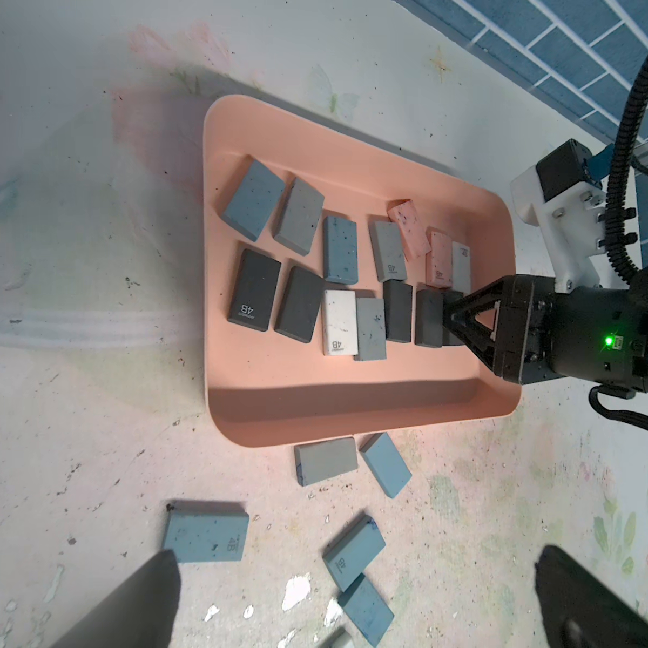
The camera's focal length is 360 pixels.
Prompt: If the charcoal rectangular rubber eraser at (259, 268) and the large blue eraser at (385, 462) were packed into a tray keeping their left-to-right order from the photo, which end would the large blue eraser at (385, 462) go in, left or right?
[1] right
[2] left
Response: [1] right

Prompt: Scanning upward from the bottom edge of the image, which of the large blue eraser at (385, 462) or the charcoal rectangular rubber eraser at (259, 268) do you hit last?
[1] the large blue eraser
[2] the charcoal rectangular rubber eraser
Response: [2] the charcoal rectangular rubber eraser

Prompt: Splitting the image with a vertical line between the charcoal rectangular rubber eraser at (259, 268) and the large blue eraser at (385, 462), is the charcoal rectangular rubber eraser at (259, 268) in the right or left part?
[1] right
[2] left
Response: [2] left

